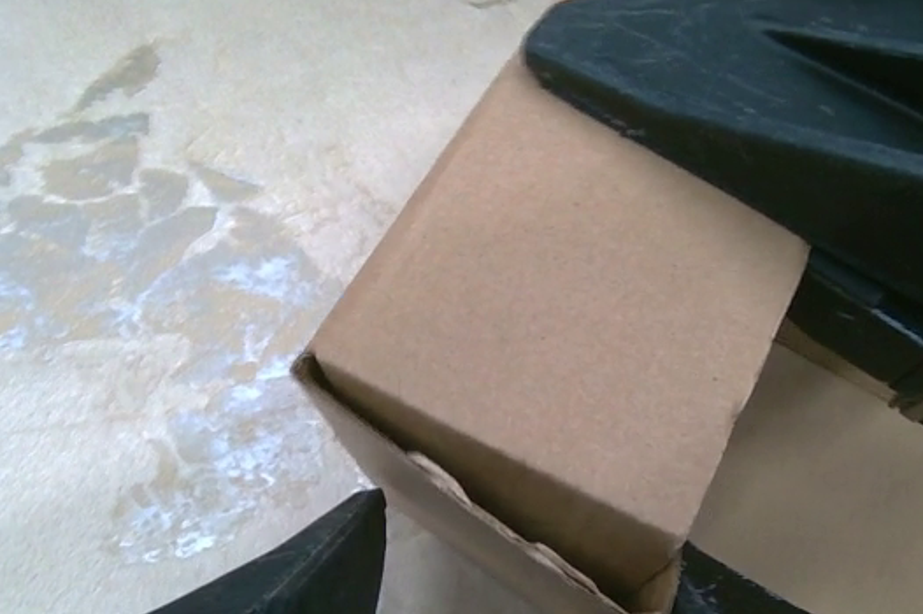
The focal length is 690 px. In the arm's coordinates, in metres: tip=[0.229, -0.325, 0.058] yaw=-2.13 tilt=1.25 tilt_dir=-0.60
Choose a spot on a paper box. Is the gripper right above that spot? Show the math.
Paper box: pixel (562, 362)
Where the gripper would land: (499, 515)
Offset right in the image ≈ 0.002 m
Offset up in the image ≈ 0.005 m
Image right, in the arm's axes = (cos(yaw), sin(yaw)) = (cos(-2.13), sin(-2.13)) = (-0.531, -0.848)
Image up, in the arm's axes = (-sin(yaw), cos(yaw)) = (0.848, -0.531)
Move = offset right * image right + offset up * image up = 0.002 * (-0.531, -0.848) + 0.005 * (0.848, -0.531) = (0.003, -0.004) m
Target = tip + move = (0.229, -0.325) + (0.003, -0.004) = (0.232, -0.329) m
Length of the move = sqrt(0.003^2 + (-0.004)^2) = 0.005 m
Lined up (within 0.02 m)? 0.005 < 0.02, so yes
